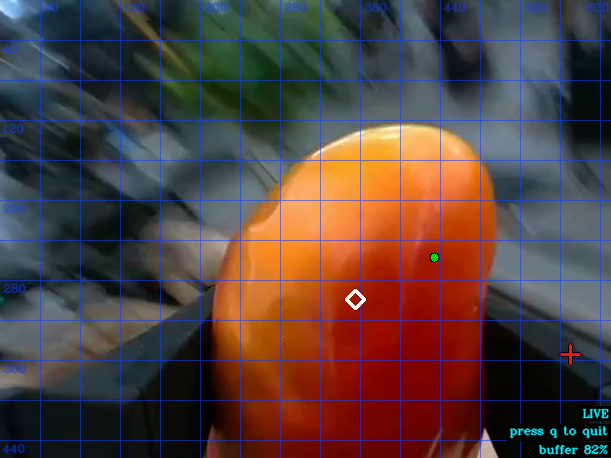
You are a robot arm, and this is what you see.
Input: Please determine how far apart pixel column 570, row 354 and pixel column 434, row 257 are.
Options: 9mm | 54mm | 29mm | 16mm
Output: 29mm
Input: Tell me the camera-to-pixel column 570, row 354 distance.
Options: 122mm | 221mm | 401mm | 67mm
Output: 67mm
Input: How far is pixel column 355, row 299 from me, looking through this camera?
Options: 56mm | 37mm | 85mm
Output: 85mm
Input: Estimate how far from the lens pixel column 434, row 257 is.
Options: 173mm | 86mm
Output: 86mm
